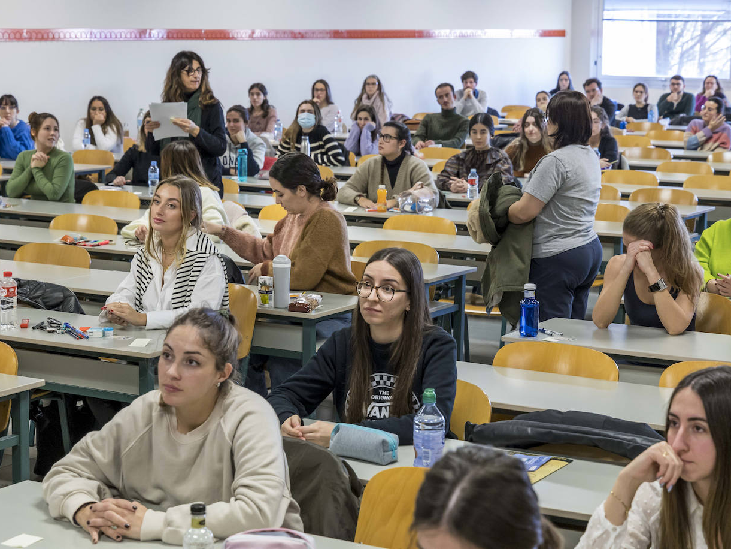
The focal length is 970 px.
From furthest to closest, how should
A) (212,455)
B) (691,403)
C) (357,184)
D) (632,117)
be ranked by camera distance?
(632,117) → (357,184) → (212,455) → (691,403)

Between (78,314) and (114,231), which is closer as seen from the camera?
(78,314)

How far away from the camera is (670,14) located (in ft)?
57.5

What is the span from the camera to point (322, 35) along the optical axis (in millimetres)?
12885

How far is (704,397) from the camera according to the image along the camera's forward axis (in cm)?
187

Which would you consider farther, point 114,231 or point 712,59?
point 712,59

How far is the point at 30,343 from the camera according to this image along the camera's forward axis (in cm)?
373

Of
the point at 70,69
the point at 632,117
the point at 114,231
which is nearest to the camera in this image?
the point at 114,231

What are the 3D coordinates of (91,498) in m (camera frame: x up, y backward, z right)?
(-0.51, -2.22, -0.62)

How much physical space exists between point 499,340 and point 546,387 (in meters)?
2.98

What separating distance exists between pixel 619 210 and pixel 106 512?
4383 mm

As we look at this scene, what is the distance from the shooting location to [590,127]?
423 cm

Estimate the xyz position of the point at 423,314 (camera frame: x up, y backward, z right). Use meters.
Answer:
(-0.12, -2.87, 0.17)

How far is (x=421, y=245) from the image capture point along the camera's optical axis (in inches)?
196

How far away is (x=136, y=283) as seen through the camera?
3.91m

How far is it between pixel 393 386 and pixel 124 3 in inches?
340

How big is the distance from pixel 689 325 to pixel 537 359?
0.88 meters

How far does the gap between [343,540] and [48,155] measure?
5.45 m

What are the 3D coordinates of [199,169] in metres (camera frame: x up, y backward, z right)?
(0.56, -5.16, -0.88)

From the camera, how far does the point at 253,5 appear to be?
1184 centimetres

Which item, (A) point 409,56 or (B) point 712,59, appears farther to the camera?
(B) point 712,59

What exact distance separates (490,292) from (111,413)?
5.76ft

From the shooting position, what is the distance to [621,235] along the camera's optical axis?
5.29 metres
